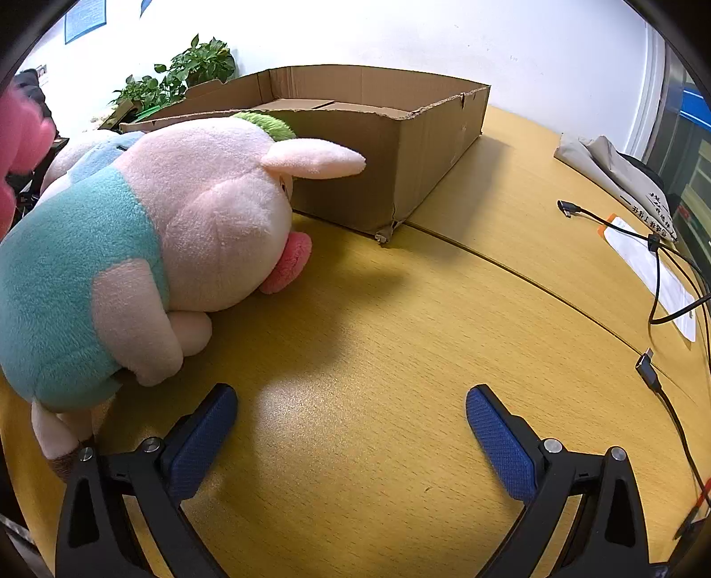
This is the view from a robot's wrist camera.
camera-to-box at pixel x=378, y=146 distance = 13.0 centimetres.
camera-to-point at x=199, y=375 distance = 11.9 centimetres.
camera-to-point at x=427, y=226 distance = 19.2 centimetres.
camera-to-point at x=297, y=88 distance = 48.9 centimetres.
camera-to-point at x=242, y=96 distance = 41.1 centimetres.
